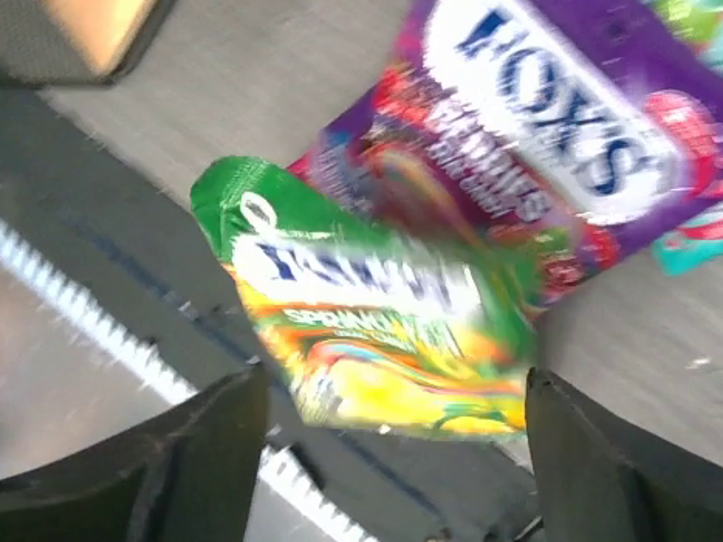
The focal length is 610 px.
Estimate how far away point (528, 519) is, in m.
0.312
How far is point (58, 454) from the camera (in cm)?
45.9
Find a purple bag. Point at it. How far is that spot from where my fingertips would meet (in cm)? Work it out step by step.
Where the fingertips would meet: at (393, 377), depth ≈ 14.9 cm
Purple bag: at (537, 115), depth ≈ 20.0 cm
Ahead = object depth − fingertip depth = 20.0 − 14.9 = 5.1 cm
Right of the fingertips ≈ 4.7 cm
Down from the fingertips ≈ -8.0 cm
Straight-line distance = √(ahead² + right² + down²) = √(5.1² + 4.7² + (-8.0)²) = 10.6 cm
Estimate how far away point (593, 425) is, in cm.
9.9
